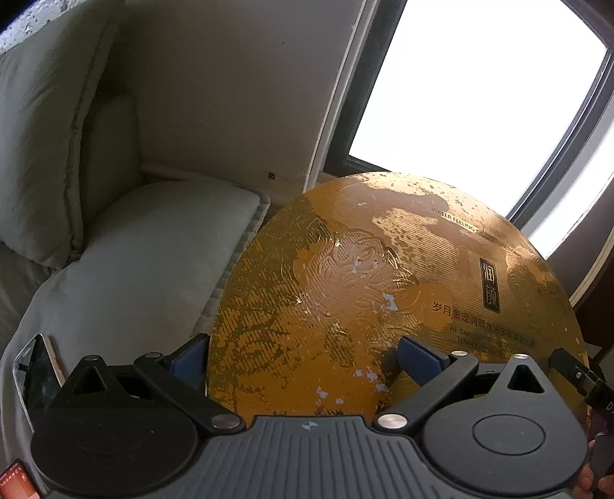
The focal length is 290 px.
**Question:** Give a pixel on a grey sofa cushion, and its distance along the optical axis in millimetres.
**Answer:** (146, 253), 310 millimeters

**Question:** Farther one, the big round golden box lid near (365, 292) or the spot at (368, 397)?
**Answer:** The big round golden box lid near (365, 292).

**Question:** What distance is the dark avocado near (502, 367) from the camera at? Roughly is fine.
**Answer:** Not in the image.

